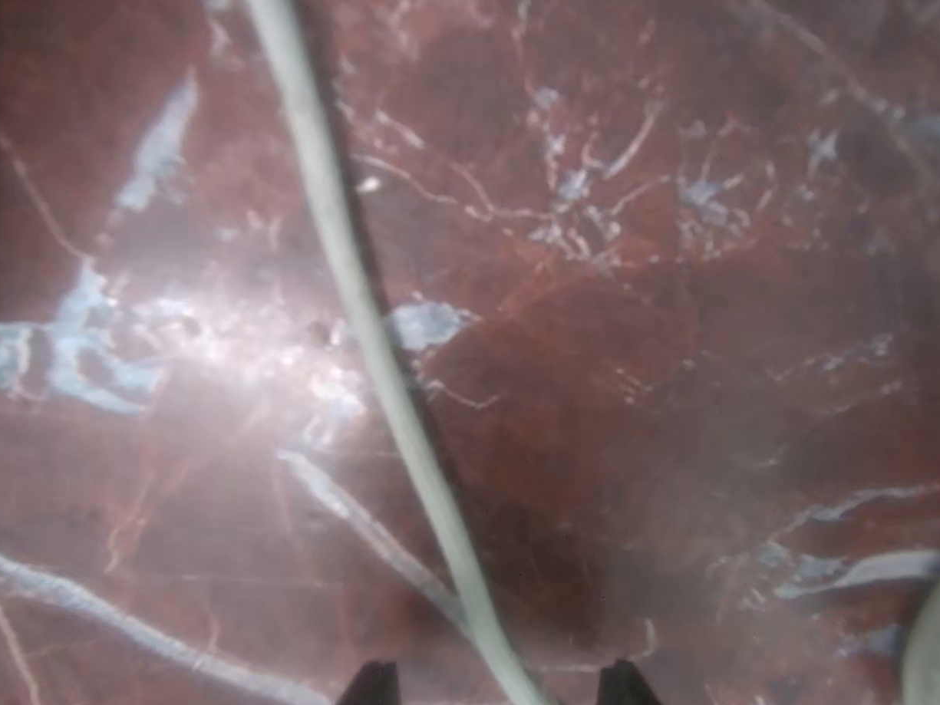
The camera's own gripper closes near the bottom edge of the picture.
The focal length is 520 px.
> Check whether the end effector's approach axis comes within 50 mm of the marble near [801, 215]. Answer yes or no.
No.
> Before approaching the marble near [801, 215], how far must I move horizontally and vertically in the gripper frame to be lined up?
Right 47 mm, up 75 mm.
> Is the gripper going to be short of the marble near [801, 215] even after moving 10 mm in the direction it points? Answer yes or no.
Yes.
